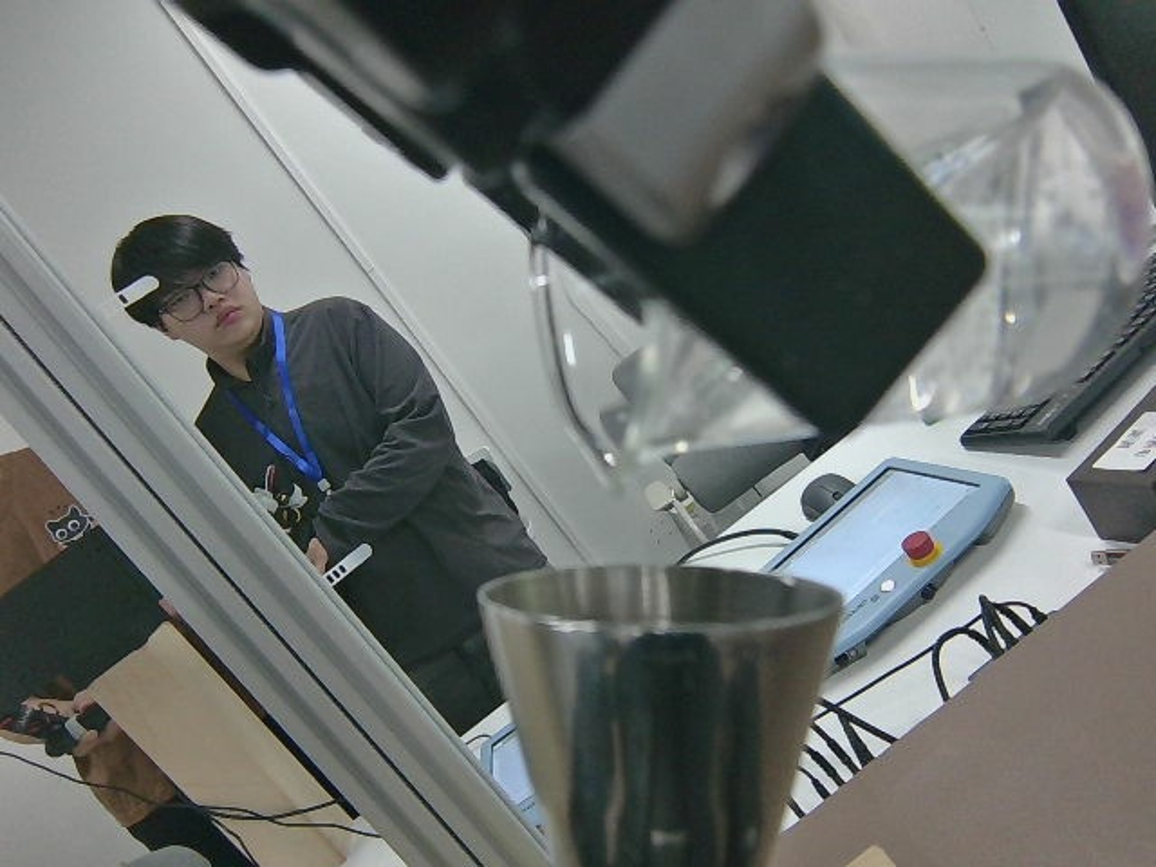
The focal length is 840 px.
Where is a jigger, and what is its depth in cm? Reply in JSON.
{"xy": [660, 685], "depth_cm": 19.8}
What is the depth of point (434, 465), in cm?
141.5
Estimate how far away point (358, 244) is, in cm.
227.0
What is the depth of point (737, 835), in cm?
21.4
